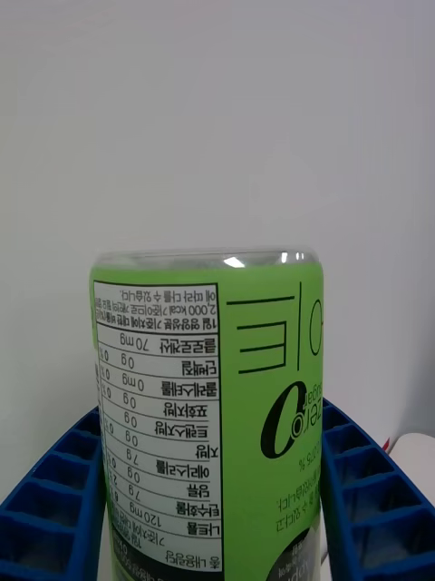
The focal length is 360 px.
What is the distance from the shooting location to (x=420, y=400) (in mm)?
604

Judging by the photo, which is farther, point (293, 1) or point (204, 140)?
point (293, 1)

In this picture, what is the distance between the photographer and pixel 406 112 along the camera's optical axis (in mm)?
357

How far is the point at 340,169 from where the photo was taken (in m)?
0.295

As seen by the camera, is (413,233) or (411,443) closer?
(413,233)

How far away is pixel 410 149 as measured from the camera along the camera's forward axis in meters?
0.380

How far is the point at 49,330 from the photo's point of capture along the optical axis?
17.0 centimetres

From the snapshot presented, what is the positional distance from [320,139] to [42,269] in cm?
21.7

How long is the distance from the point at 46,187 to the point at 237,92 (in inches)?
4.76

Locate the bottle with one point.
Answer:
[208,408]

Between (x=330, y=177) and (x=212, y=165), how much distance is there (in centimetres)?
12.7

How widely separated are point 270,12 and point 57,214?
17.3cm

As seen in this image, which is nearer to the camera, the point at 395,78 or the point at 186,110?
the point at 186,110

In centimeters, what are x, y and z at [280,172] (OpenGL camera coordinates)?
(4.4, 8.2, -24.4)

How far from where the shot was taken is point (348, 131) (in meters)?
0.292

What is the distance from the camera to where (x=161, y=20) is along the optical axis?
169mm

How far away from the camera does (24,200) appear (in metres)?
0.152

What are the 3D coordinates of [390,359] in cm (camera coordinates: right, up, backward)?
(22.8, -8.7, -46.5)
